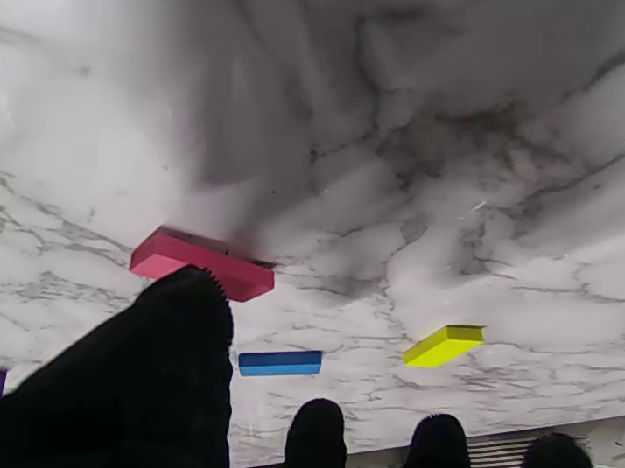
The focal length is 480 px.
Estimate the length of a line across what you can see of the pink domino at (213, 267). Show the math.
Actual span ≈ 4.6 cm
Opposite edges: (136, 247), (273, 284)
Apparent span = √((273 - 136)² + (284 - 247)²) = 142 px
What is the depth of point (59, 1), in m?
0.078
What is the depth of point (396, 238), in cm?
15.2
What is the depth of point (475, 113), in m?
0.105
